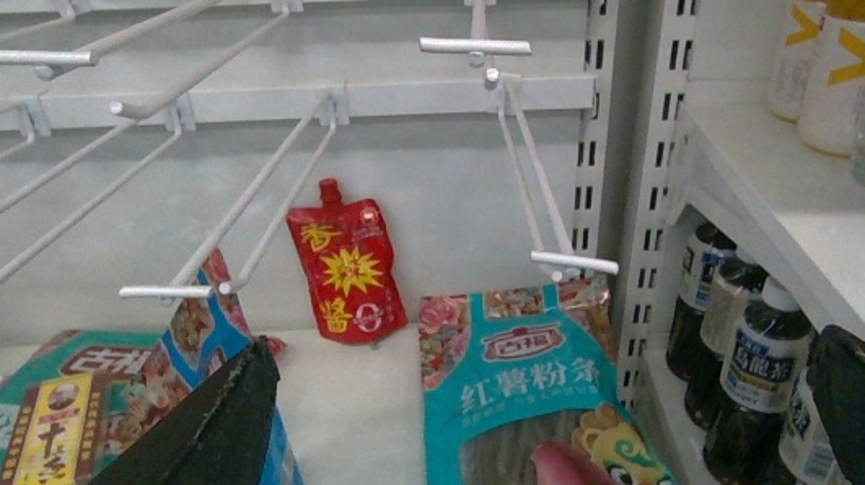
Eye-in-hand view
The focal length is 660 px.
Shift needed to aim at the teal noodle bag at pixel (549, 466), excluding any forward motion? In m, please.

Approximately 0.043 metres to the right and 0.328 metres down.

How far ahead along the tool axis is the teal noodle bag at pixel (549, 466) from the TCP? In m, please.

Looks like 0.246 metres.

